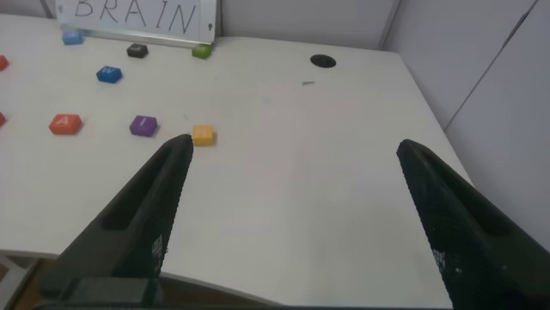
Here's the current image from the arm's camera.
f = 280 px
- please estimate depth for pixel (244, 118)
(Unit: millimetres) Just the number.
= 468
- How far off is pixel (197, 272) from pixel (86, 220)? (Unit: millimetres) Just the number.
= 145
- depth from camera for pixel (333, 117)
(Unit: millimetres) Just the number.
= 494
